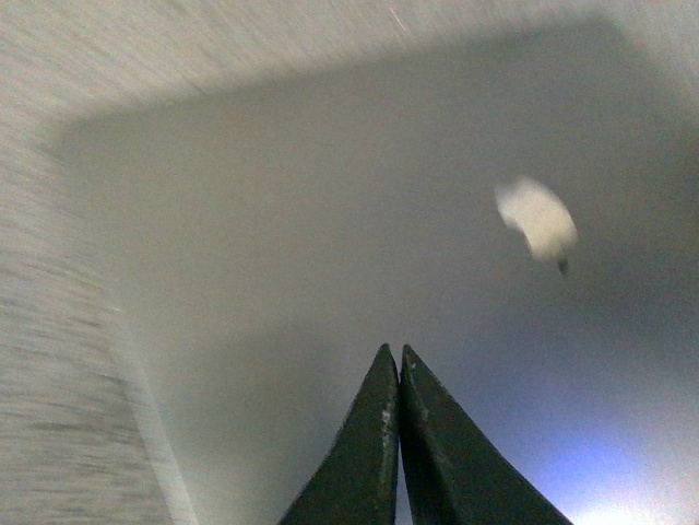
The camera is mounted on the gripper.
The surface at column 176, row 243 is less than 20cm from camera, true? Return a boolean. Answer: True
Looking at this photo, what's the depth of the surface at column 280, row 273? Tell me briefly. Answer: Estimated at 16.0cm.
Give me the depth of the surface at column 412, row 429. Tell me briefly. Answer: Roughly 7.9cm.
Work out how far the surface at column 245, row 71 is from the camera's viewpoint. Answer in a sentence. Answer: I'd estimate 21.8cm.
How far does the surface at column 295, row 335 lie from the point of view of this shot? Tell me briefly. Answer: 15.1cm or so.
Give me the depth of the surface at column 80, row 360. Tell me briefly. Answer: Looks like 14.1cm.
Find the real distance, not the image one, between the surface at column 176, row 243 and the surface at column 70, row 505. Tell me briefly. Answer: Approximately 8.7cm.
